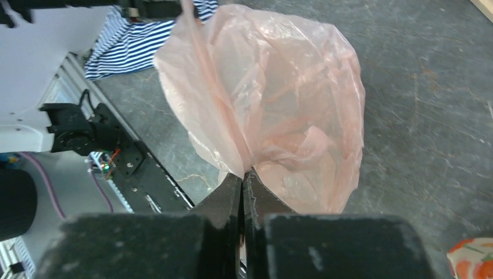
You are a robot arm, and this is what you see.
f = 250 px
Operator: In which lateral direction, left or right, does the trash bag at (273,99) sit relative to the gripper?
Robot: Right.
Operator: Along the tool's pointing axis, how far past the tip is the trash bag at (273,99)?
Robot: 6.4 cm.
